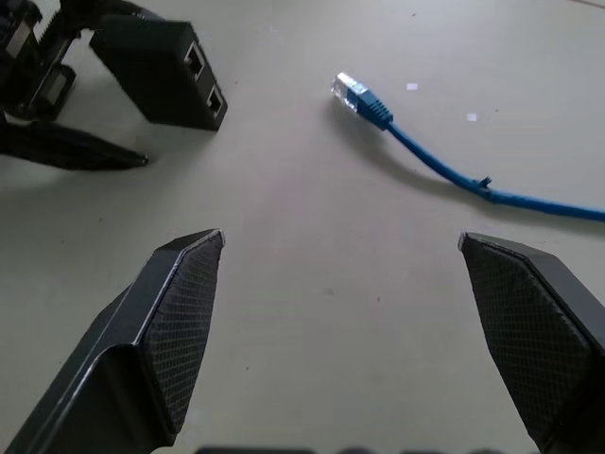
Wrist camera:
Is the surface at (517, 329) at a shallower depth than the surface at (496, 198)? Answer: yes
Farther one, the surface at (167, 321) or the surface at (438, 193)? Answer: the surface at (438, 193)
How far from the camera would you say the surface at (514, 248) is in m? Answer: 0.079 m
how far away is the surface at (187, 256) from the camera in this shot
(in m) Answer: 0.077 m
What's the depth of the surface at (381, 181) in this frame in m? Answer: 0.181 m
